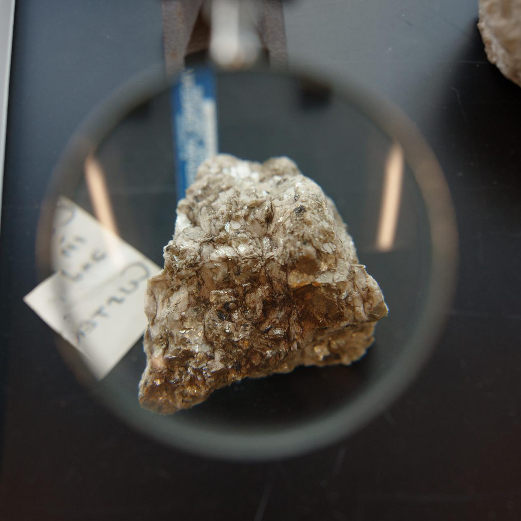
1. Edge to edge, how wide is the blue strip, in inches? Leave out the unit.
0.5
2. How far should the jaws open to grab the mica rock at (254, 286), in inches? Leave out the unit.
2.4
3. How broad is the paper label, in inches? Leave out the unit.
1.5
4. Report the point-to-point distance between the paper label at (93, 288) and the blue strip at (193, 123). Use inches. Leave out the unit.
2.1
